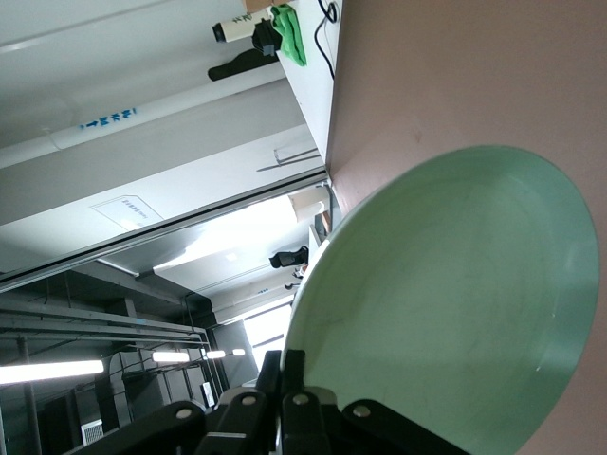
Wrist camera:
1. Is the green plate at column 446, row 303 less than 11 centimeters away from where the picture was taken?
no
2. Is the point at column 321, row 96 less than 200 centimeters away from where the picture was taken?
yes
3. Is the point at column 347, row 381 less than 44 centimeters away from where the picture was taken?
yes
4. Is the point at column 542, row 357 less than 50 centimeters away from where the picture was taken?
yes
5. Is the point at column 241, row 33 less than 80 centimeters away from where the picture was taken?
no
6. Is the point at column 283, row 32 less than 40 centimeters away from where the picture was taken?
no
